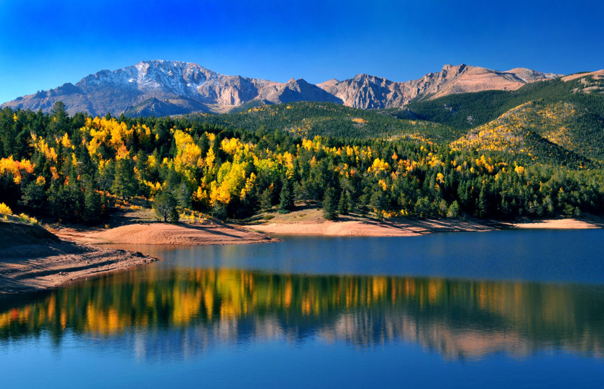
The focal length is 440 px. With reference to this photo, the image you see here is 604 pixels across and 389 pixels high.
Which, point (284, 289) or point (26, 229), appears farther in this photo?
point (26, 229)

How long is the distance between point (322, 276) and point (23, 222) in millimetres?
40925

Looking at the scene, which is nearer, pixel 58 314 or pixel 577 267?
pixel 58 314

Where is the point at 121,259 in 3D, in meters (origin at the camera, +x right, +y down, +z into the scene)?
(-27.23, 9.77, 66.09)

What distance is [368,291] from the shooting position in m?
47.4

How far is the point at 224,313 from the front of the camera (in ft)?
124

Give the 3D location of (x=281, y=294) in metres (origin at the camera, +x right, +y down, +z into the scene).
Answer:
(-2.14, 10.45, 45.97)

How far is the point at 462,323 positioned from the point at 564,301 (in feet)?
47.9

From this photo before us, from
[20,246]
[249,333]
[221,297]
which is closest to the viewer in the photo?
[249,333]

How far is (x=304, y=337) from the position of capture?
103 feet

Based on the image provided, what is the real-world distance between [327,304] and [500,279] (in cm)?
2599

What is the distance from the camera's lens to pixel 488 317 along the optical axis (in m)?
36.7

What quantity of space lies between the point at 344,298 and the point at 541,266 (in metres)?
37.5

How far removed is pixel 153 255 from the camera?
7616 cm

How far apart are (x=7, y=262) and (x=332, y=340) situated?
132 ft

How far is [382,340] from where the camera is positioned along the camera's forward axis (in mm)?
30794

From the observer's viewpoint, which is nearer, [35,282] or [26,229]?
[35,282]

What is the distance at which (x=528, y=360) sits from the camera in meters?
27.1

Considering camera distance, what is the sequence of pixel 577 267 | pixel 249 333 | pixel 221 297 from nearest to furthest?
1. pixel 249 333
2. pixel 221 297
3. pixel 577 267

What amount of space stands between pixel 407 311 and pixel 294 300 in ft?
35.5

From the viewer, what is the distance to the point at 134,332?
32.2m

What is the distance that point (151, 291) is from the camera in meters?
46.7

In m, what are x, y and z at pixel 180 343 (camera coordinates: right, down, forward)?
(-8.28, 10.18, 29.90)
